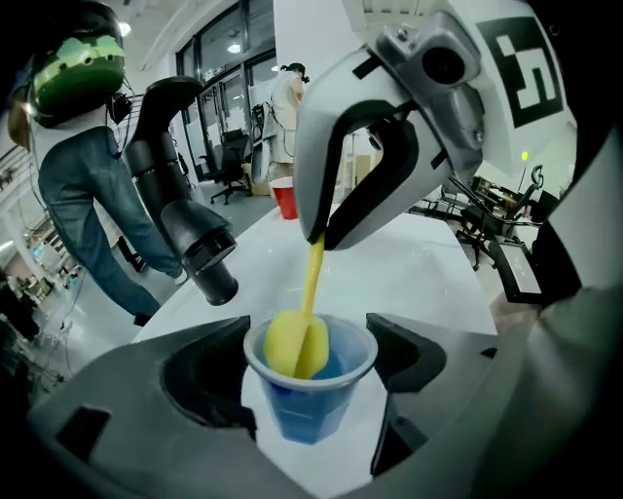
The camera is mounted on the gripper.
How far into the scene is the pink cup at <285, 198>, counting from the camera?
The camera is 28.0cm from the pink cup at <285, 198>.
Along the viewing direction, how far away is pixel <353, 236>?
Approximately 9.5cm.
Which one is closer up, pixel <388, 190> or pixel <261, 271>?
Pixel <388, 190> is in front.
